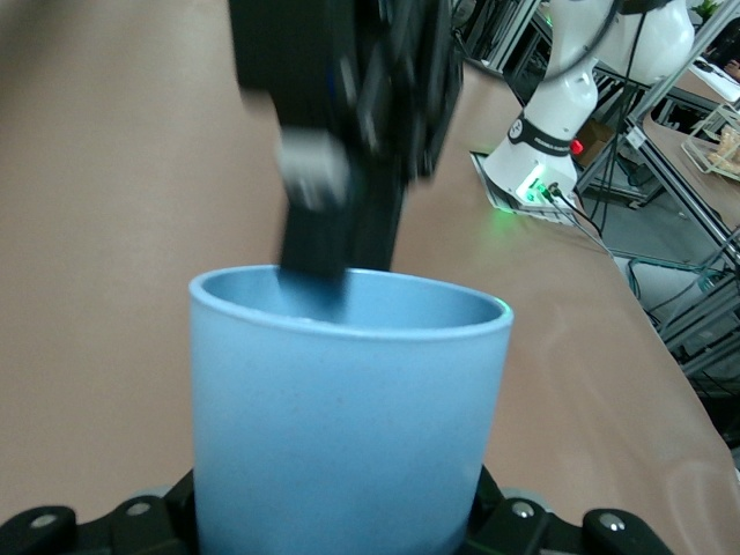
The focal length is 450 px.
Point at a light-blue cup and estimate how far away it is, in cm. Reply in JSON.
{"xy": [342, 404], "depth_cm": 8.7}
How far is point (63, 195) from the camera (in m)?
0.564
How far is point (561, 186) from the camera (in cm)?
96.8
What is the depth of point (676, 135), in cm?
189.8
